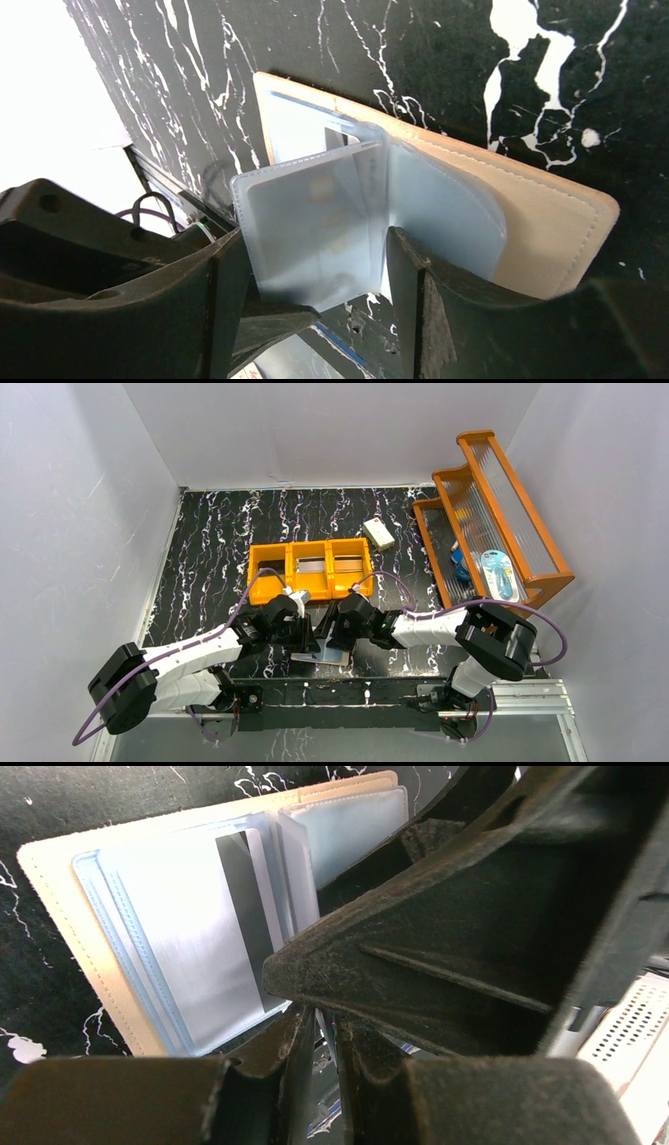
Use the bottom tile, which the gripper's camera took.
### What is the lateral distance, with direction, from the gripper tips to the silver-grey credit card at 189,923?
Left by 5.2 centimeters

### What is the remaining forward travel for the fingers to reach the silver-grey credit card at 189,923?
1.4 centimeters

